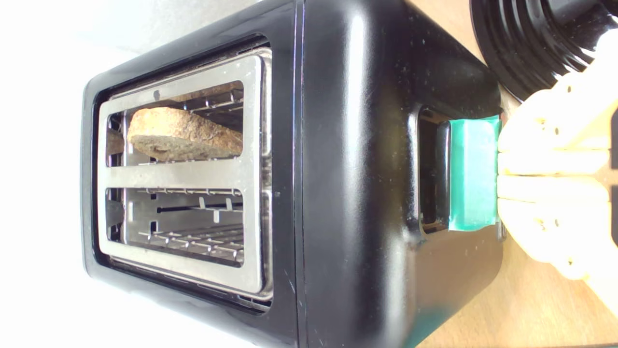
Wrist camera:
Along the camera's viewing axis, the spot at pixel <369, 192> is 17.3 centimeters out.
